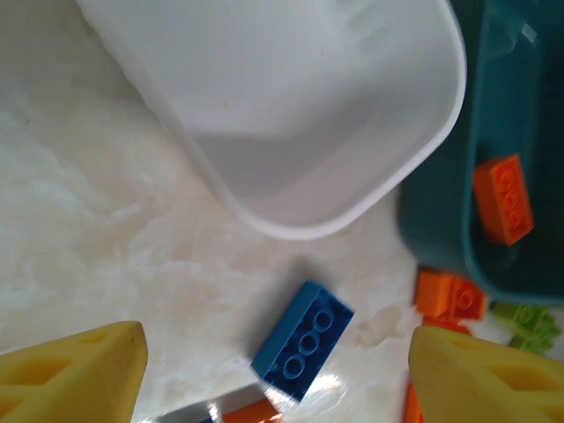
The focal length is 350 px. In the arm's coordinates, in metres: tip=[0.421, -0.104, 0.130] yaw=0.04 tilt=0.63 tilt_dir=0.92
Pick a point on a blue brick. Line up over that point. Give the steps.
Blue brick: pixel (301, 348)
Where the gripper would land: (193, 276)
Error right in the image ≈ 0.059 m
Error up in the image ≈ -0.043 m
Image right, in the arm's axes = (cos(yaw), sin(yaw)) = (cos(0.04), sin(0.04)) = (0.999, 0.040)
Image up, in the arm's axes = (-sin(yaw), cos(yaw)) = (-0.040, 0.999)
Move = error right × image right + error up × image up = 0.059 × (0.999, 0.040) + (-0.043) × (-0.040, 0.999) = (0.061, -0.041) m
New position = tip + move = (0.421, -0.104) + (0.061, -0.041) = (0.482, -0.145) m
Length of the move = √(0.061² + (-0.041)²) = 0.073 m
Lined up before the move (within 0.02 m)? 0.073 ≥ 0.02, so no
